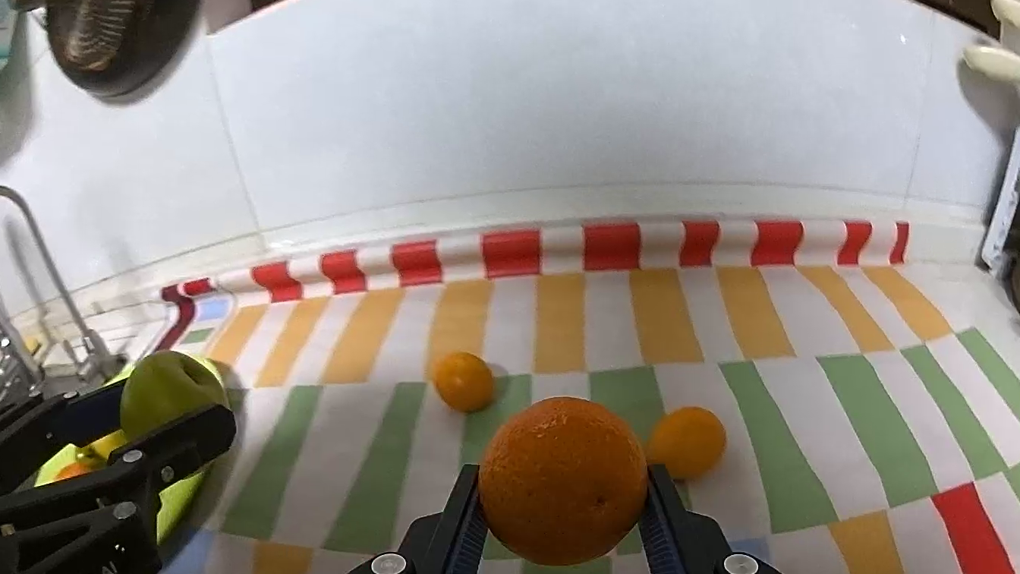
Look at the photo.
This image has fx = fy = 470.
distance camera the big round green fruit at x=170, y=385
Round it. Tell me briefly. 5in, roughly.
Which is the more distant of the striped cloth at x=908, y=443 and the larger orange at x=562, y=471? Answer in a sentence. The striped cloth, it's more distant.
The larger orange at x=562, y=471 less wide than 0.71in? No
